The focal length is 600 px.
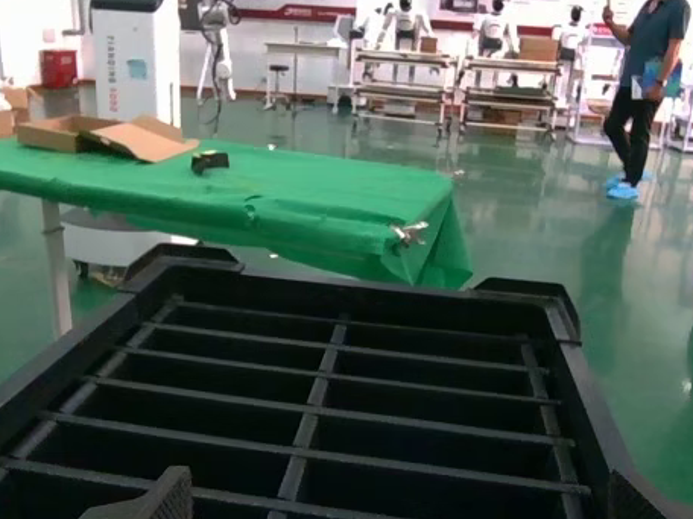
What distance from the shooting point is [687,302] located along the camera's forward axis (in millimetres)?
2662

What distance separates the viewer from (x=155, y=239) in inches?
91.06

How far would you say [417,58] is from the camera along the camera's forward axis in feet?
19.406

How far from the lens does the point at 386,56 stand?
5968mm

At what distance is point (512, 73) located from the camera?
589.0 centimetres

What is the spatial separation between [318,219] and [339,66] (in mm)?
5544

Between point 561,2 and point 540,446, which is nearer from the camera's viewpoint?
point 540,446

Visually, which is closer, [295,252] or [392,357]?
[392,357]

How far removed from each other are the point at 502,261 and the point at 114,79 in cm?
196.0

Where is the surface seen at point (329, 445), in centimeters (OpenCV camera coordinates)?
(-1.0, 10.8, 35.1)

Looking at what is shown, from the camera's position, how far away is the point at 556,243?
3.289 metres

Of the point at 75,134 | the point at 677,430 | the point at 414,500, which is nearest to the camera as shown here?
the point at 414,500

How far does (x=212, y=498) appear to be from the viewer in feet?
0.941

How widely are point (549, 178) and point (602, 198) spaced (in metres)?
0.536

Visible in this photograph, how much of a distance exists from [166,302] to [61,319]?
1471 mm

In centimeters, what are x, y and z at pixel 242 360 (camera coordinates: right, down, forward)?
(-7.4, 7.2, 43.0)

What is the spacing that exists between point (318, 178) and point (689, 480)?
1281mm

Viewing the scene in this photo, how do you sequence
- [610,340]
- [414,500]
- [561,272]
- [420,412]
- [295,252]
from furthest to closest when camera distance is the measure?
[561,272], [610,340], [295,252], [420,412], [414,500]

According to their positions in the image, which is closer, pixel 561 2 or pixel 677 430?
pixel 677 430

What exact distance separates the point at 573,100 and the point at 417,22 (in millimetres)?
1781

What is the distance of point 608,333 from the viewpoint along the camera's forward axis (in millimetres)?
2362

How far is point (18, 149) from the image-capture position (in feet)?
4.904

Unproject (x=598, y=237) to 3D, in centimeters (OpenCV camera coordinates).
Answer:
(146.7, -13.0, 344.6)
